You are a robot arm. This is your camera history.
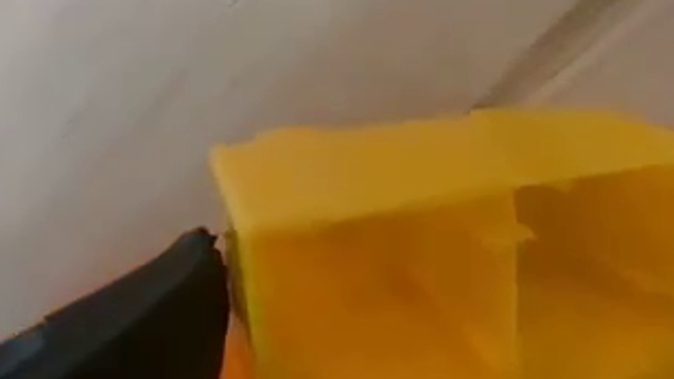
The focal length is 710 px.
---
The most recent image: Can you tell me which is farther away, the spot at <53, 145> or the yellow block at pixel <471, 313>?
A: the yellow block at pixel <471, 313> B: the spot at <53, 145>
B: the spot at <53, 145>
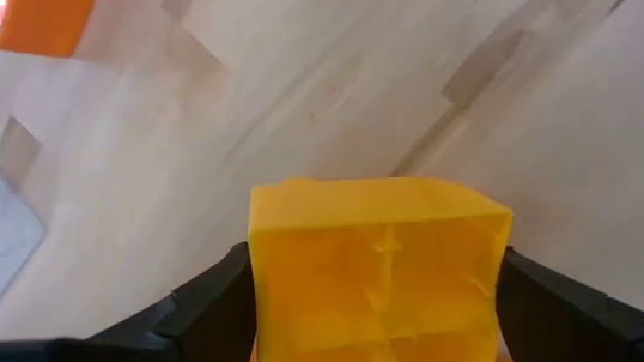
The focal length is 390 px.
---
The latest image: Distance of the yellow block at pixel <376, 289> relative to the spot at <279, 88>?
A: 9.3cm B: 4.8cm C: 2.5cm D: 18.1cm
A: 9.3cm
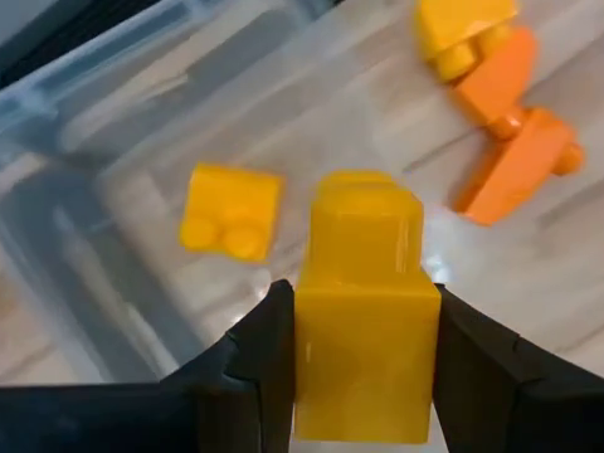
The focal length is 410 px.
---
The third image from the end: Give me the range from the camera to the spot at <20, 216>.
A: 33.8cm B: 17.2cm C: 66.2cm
B: 17.2cm
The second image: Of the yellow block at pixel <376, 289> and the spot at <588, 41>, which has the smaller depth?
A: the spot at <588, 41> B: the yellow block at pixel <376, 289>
B: the yellow block at pixel <376, 289>
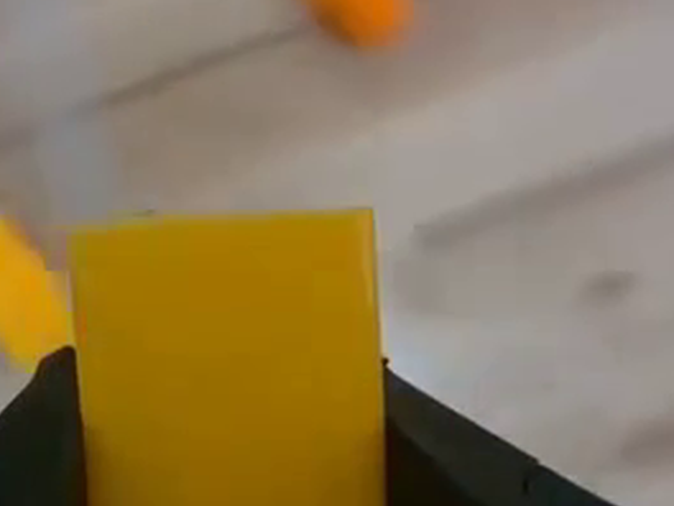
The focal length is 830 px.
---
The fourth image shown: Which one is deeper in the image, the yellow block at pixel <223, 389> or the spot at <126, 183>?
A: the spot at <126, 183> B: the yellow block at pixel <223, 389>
A: the spot at <126, 183>
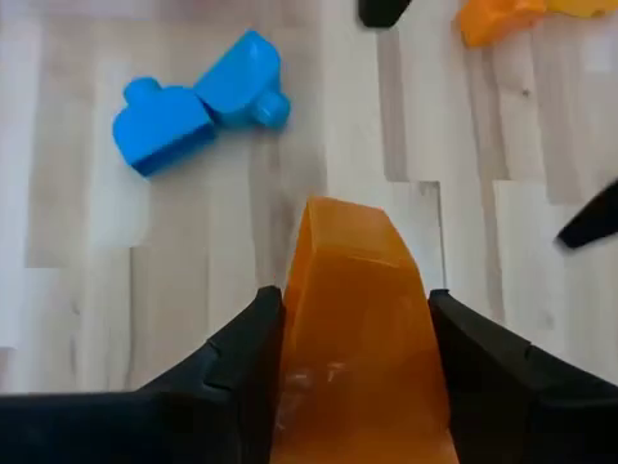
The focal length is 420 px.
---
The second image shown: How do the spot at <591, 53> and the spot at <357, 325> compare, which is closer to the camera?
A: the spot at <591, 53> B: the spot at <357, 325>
B: the spot at <357, 325>
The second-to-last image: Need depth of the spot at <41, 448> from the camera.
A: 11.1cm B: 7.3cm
B: 7.3cm
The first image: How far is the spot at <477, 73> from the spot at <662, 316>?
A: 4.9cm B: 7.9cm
A: 4.9cm
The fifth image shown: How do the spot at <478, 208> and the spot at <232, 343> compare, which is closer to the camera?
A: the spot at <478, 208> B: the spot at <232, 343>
B: the spot at <232, 343>
